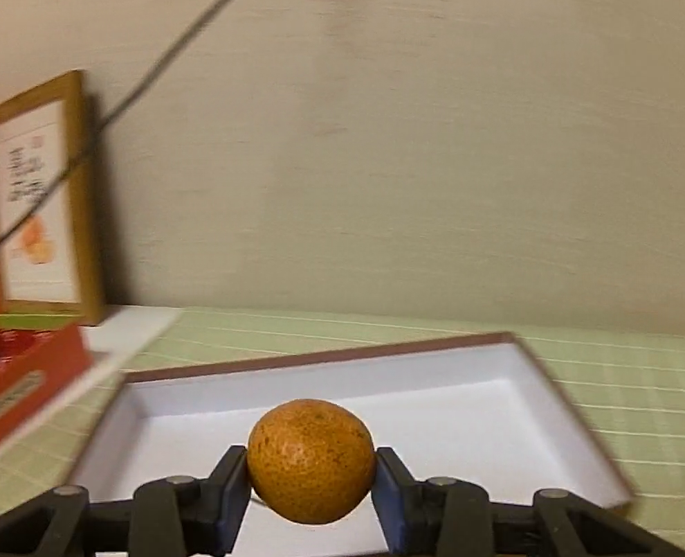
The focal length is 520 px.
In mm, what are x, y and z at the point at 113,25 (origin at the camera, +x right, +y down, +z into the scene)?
(-290, -340, 571)

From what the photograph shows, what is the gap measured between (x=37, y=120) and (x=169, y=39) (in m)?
0.231

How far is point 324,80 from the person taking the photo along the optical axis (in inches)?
20.40

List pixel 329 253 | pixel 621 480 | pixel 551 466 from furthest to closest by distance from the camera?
pixel 329 253 > pixel 551 466 > pixel 621 480

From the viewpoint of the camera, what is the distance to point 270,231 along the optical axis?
0.599 m

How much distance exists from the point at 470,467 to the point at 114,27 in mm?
646

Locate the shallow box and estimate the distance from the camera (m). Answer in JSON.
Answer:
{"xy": [562, 420], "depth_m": 0.312}

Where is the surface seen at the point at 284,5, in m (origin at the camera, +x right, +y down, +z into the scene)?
(-0.058, -0.296, 0.501)

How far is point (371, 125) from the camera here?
0.520 meters

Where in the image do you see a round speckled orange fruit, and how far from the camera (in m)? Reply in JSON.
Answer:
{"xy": [311, 460], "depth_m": 0.122}

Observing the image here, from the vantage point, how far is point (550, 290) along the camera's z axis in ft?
1.678

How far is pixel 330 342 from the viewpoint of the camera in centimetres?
50.4

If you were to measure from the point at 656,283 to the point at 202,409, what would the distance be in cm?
46.1

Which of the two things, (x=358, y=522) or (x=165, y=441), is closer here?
(x=358, y=522)

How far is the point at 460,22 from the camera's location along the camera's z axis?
0.454 m

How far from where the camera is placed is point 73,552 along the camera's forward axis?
0.069 m

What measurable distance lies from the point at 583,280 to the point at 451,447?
26.2cm

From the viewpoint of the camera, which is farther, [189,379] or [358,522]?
[189,379]

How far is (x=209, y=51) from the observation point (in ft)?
1.793
